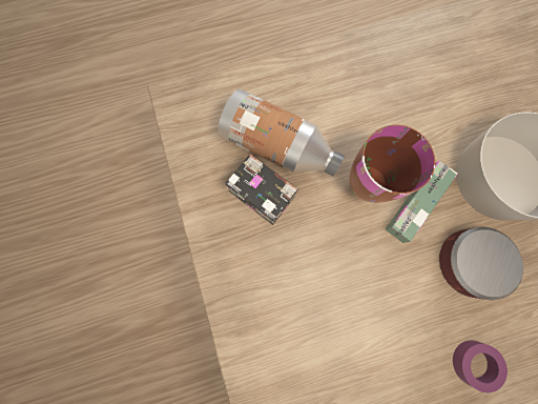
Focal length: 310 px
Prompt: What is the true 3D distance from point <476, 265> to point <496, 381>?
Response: 13.0 cm.

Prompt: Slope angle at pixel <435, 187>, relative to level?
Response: 0°.

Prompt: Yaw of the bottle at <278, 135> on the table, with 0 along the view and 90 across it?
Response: 65°.

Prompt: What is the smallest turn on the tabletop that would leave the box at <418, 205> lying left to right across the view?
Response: 52°.

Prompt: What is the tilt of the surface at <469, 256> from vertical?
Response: 90°.

